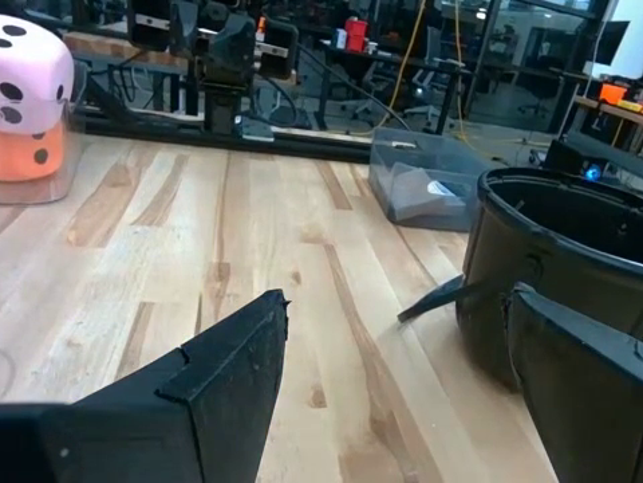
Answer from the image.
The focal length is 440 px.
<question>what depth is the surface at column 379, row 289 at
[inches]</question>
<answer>16.5</answer>
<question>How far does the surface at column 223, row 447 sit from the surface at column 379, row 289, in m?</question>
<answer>0.356</answer>
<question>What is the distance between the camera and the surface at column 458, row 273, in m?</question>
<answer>0.470</answer>
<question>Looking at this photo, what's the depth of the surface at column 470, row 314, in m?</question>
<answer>0.319</answer>
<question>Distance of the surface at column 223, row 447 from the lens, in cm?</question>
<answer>7.1</answer>
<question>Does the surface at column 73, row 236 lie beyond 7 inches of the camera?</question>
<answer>Yes</answer>
